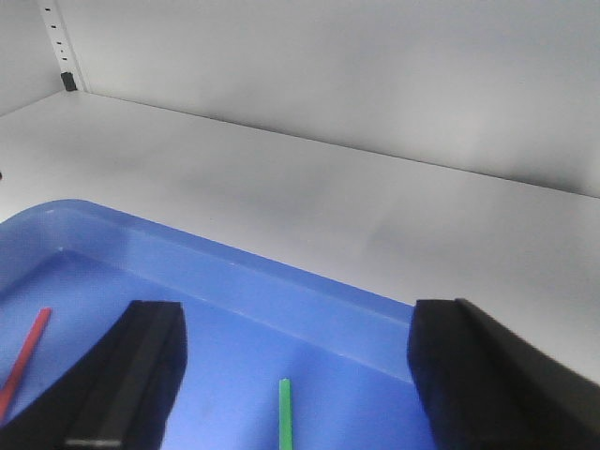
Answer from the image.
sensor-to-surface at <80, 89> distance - 61.5 cm.
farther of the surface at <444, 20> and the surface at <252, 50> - The surface at <252, 50>.
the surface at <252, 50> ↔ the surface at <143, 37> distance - 14.5 cm.
